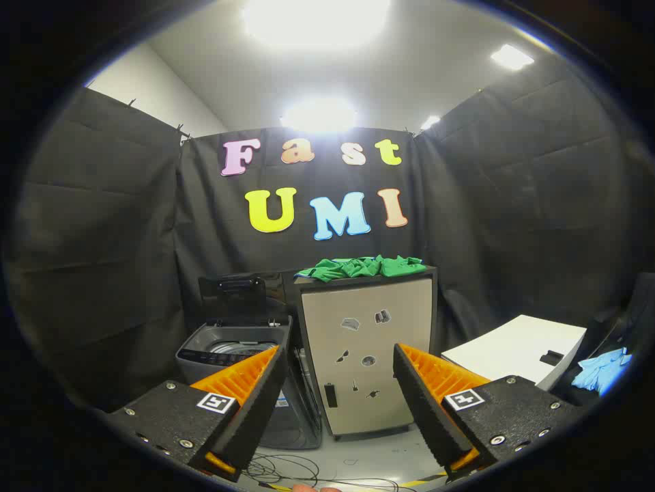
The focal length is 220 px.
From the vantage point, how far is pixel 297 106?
2511mm

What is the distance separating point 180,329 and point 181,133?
1489mm

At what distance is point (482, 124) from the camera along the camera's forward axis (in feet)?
2.854

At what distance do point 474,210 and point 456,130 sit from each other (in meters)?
0.645

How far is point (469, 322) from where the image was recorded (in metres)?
1.055

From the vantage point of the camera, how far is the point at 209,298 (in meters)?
0.816

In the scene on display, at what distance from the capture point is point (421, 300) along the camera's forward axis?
22.15 inches

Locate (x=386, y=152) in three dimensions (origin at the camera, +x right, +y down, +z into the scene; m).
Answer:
(0.438, -0.832, 1.536)

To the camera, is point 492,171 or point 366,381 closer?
point 366,381

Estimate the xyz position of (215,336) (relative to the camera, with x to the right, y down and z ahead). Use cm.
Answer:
(-46.7, 41.4, 76.1)

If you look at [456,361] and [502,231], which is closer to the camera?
[456,361]

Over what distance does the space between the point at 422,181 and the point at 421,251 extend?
59.8cm

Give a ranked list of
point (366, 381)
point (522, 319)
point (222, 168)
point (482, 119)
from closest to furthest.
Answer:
point (366, 381) → point (522, 319) → point (482, 119) → point (222, 168)

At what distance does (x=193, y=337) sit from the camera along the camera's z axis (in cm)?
65.9

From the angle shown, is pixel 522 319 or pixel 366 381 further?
pixel 522 319

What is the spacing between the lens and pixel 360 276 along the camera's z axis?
557mm

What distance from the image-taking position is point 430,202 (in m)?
1.405

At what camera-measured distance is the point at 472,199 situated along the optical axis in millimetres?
1096

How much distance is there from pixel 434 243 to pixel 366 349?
1.055m

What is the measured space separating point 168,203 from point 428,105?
3.304 meters

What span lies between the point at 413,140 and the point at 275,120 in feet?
6.633

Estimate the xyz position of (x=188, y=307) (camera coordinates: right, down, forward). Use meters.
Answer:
(-0.832, 0.405, 1.095)

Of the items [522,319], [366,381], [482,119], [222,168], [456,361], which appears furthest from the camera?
[222,168]
